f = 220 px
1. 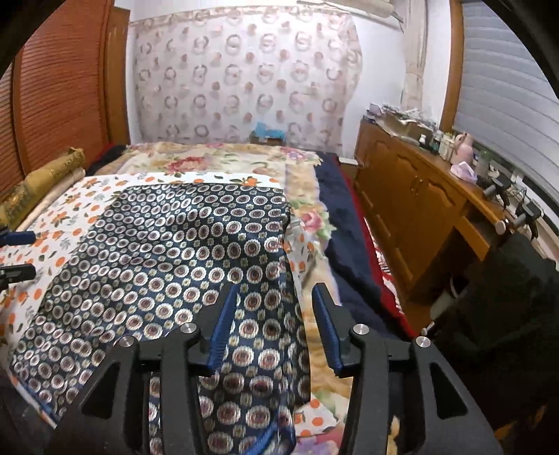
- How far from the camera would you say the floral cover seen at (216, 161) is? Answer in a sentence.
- The distance from the camera to the floral cover seen at (216, 161) comes out to 116.7 centimetres.
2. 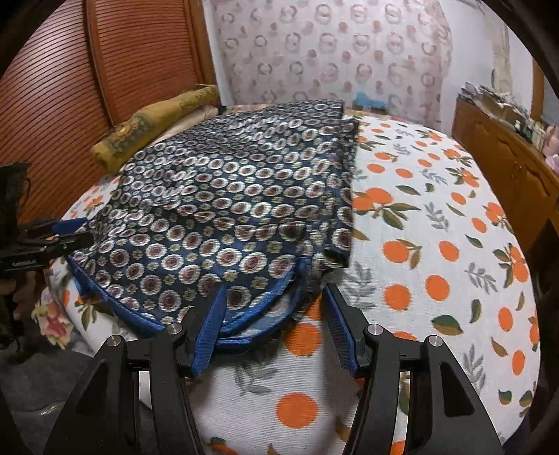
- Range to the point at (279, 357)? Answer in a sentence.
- From the look of it, the point at (279, 357) is 10.4 centimetres from the camera.
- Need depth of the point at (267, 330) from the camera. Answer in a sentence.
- The point at (267, 330) lies at roughly 10.2 centimetres from the camera.
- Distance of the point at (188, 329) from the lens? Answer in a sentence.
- The distance between the lens and the point at (188, 329) is 7.4 centimetres.
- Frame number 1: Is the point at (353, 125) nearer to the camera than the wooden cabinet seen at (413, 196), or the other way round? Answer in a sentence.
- Looking at the wooden cabinet seen at (413, 196) and the point at (353, 125), what sits nearer the lens is the wooden cabinet seen at (413, 196).
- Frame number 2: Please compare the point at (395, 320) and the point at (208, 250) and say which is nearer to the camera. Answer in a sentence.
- Comparing the point at (395, 320) with the point at (208, 250), the nearer to the camera is the point at (395, 320).
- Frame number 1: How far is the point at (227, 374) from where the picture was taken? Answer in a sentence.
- The point at (227, 374) has a depth from the camera of 13.2 centimetres.
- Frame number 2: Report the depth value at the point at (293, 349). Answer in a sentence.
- The photo places the point at (293, 349) at a depth of 10.7 centimetres.
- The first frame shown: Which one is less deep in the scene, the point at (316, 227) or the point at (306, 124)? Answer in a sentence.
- In the comparison between the point at (316, 227) and the point at (306, 124), the closer to the camera is the point at (316, 227).
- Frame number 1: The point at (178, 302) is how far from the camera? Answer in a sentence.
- The point at (178, 302) is at a depth of 17.7 centimetres.
